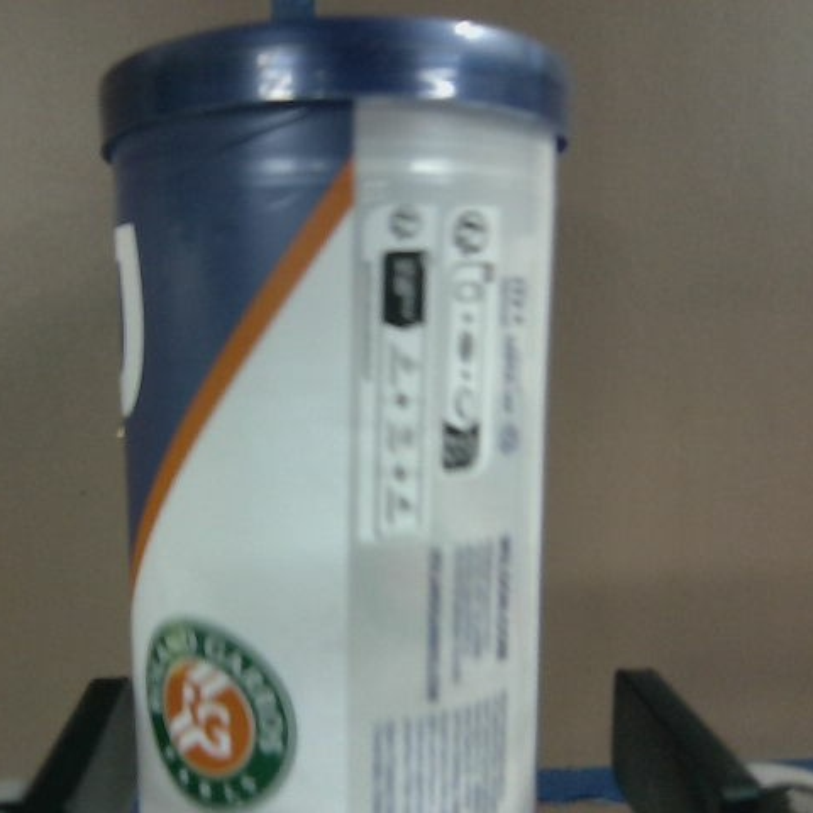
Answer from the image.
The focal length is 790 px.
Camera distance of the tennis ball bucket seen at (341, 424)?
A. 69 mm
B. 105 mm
B
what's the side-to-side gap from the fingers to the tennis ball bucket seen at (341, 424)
Left by 7 mm.
